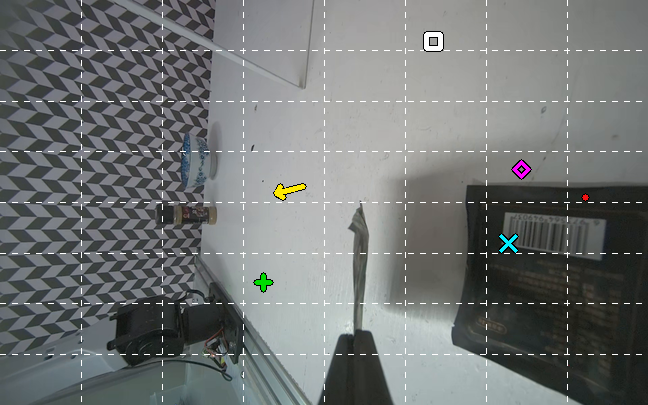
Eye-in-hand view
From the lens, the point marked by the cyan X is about eleven centimetres away.
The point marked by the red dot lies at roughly ten centimetres from the camera.
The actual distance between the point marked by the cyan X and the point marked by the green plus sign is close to twenty-nine centimetres.
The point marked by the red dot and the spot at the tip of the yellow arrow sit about twenty-eight centimetres from each other.
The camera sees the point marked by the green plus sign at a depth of thirty-two centimetres.
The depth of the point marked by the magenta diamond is eleven centimetres.
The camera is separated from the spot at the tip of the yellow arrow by thirty centimetres.
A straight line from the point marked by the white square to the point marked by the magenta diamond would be ten centimetres long.
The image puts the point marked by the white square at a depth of fifteen centimetres.
